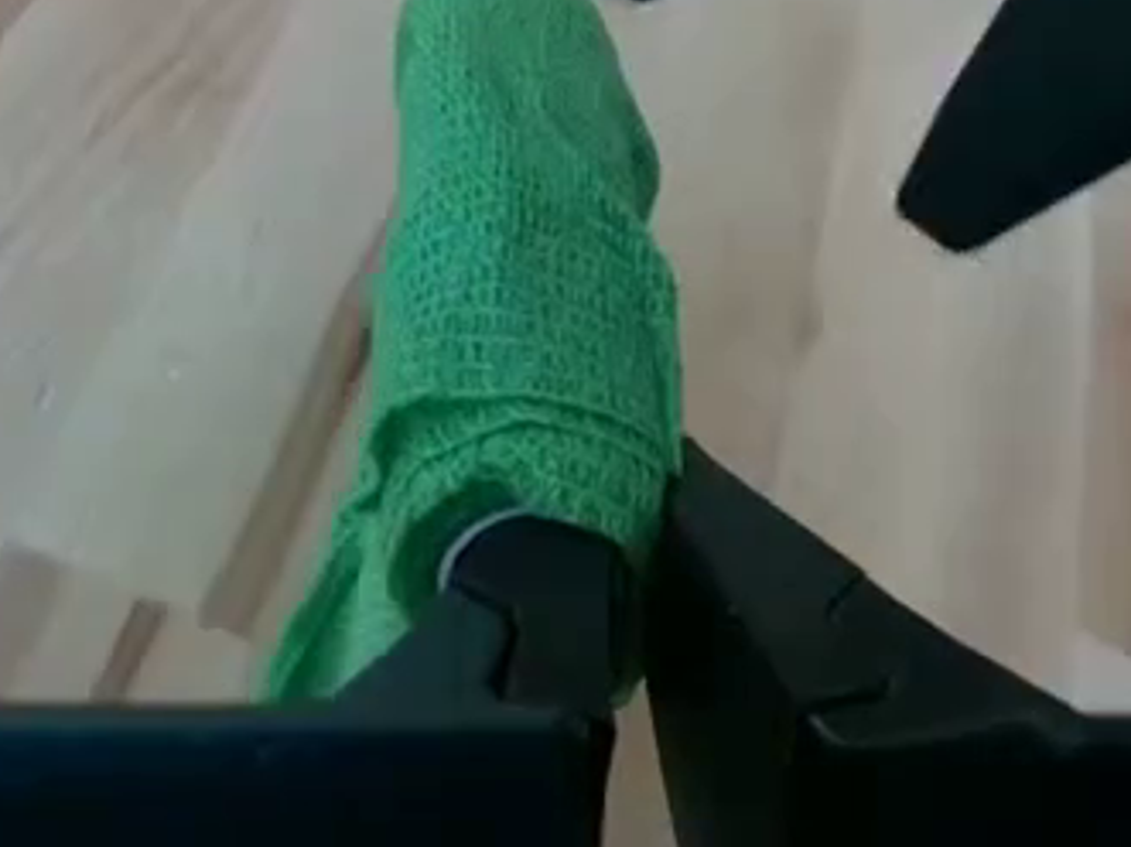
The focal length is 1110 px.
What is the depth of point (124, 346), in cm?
20.8
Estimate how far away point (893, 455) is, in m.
0.27
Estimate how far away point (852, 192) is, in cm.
29.0
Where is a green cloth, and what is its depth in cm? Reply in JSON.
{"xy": [521, 408], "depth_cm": 9.9}
